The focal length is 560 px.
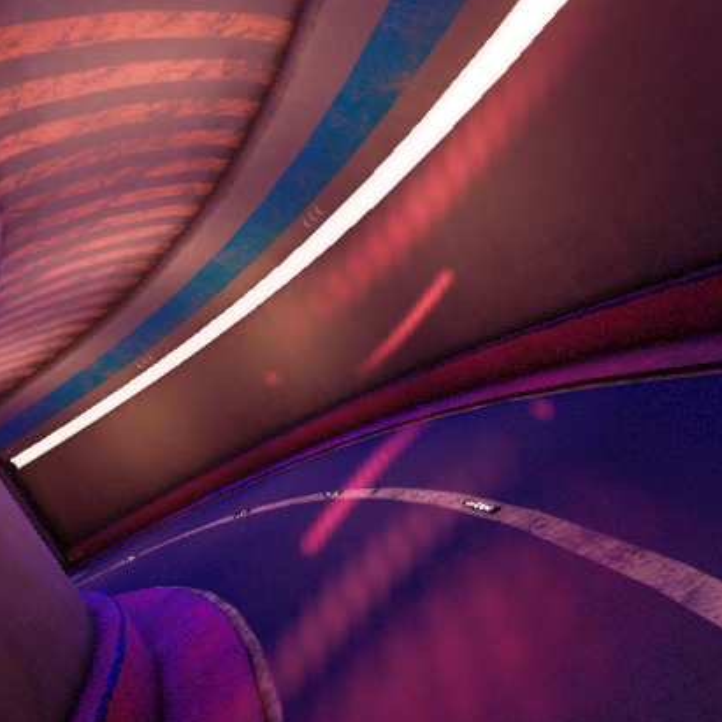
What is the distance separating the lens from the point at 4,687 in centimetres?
691

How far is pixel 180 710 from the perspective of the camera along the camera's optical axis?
30.1 ft

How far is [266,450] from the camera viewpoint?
104 ft

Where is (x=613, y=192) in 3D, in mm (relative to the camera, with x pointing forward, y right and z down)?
(13181, 5977, -3927)

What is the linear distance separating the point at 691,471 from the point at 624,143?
7987 millimetres

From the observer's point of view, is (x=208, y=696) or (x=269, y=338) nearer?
(x=208, y=696)

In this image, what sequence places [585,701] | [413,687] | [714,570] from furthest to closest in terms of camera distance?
[413,687]
[714,570]
[585,701]

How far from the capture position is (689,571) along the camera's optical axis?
5772mm

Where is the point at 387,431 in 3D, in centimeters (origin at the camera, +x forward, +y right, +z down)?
(2278, 112, 293)

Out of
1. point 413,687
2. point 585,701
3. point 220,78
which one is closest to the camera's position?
point 585,701

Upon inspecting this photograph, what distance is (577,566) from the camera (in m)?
6.99

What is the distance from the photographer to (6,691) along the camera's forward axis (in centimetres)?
690

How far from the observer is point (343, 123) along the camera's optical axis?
18562 millimetres

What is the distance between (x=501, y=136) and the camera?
50.1ft

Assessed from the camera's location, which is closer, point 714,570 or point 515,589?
point 714,570

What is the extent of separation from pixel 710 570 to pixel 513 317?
520 inches

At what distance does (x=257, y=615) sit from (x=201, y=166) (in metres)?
15.5

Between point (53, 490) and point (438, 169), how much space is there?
34477 mm

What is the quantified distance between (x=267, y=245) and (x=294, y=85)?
9557mm

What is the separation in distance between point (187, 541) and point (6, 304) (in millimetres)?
12013

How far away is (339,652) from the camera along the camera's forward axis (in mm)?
8307

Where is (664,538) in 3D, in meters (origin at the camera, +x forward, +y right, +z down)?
(6.53, 3.70, 2.16)

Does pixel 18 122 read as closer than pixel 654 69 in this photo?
No
